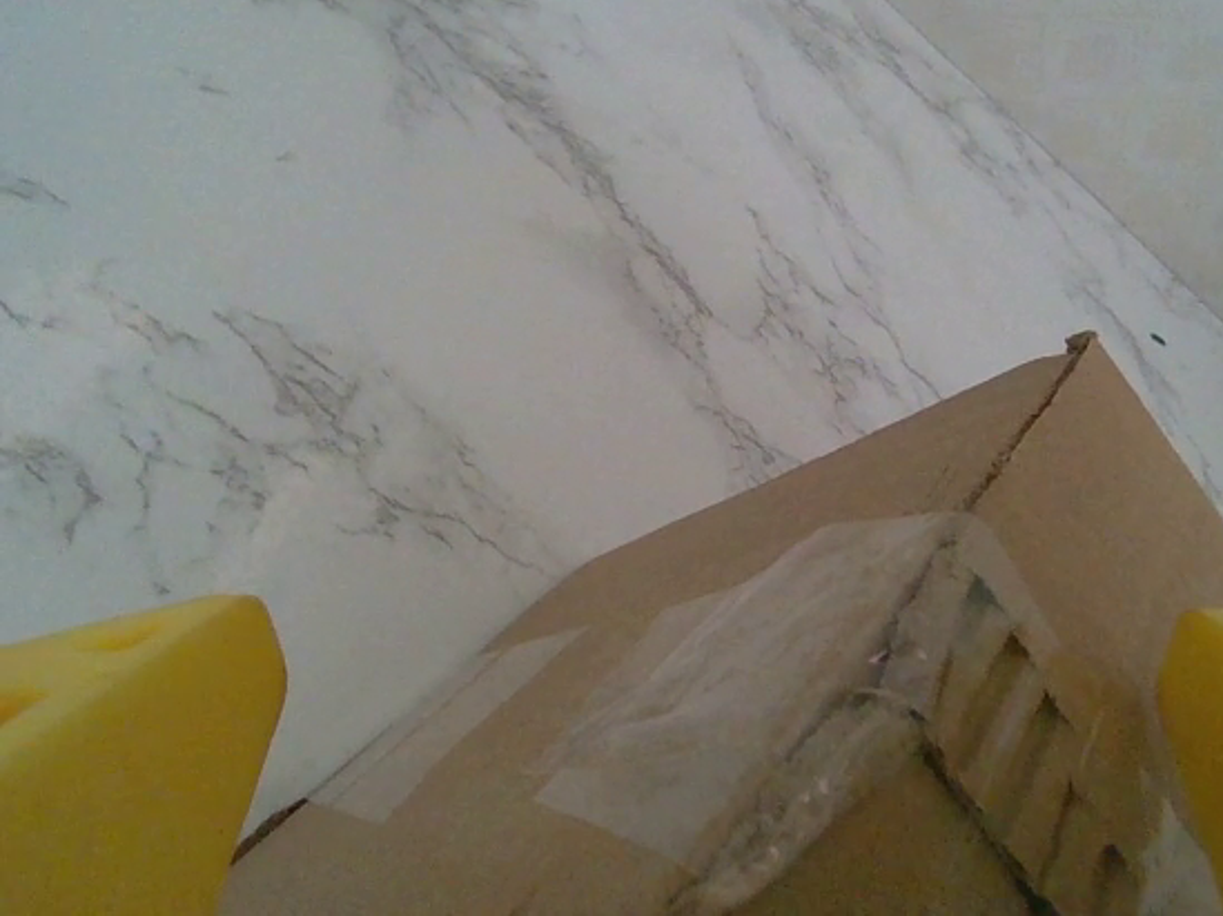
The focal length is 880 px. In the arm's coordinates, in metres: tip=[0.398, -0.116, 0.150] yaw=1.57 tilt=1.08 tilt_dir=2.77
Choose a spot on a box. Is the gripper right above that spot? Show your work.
Box: at (754, 714)
Where the gripper would land: (718, 649)
Offset right in the picture ~ -0.004 m
Offset up in the picture ~ -0.008 m
Picture right, in the arm's axes = (cos(yaw), sin(yaw)) = (cos(1.57), sin(1.57)) = (0.001, 1.000)
Picture up, in the arm's axes = (-sin(yaw), cos(yaw)) = (-1.000, 0.001)
Move = offset right * picture right + offset up * picture up = -0.004 * (0.001, 1.000) + (-0.008) * (-1.000, 0.001) = (0.008, -0.004) m
Target = tip + move = (0.398, -0.116) + (0.008, -0.004) = (0.406, -0.120) m
Length of the move = sqrt(0.008**2 + (-0.004)**2) = 0.009 m
Lined up (within 0.02 m)? 0.009 < 0.02, so yes
